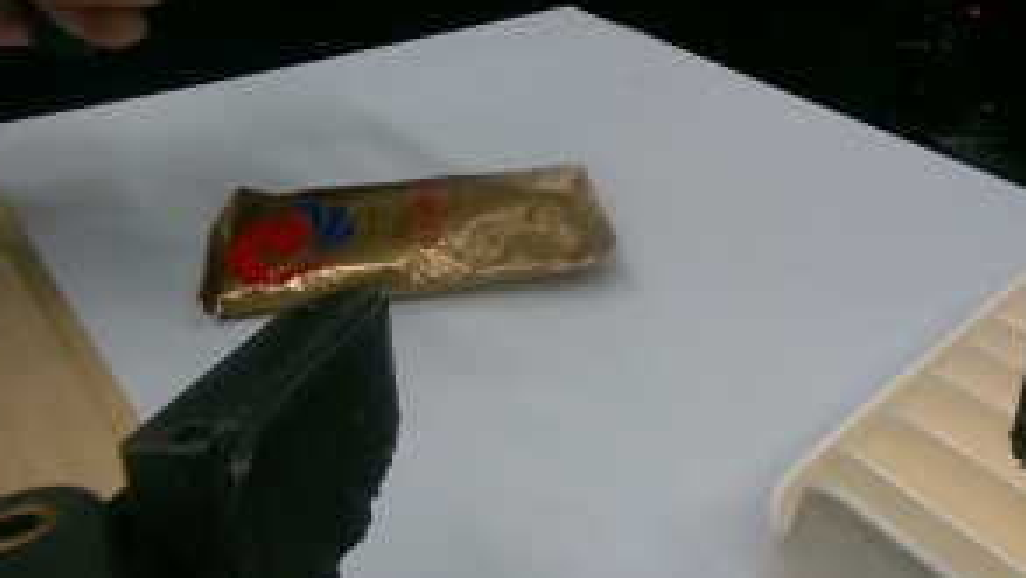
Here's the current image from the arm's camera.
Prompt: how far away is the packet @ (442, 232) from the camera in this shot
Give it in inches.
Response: roughly 14.8 in

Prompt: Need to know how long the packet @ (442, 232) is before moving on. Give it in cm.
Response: roughly 19.2 cm

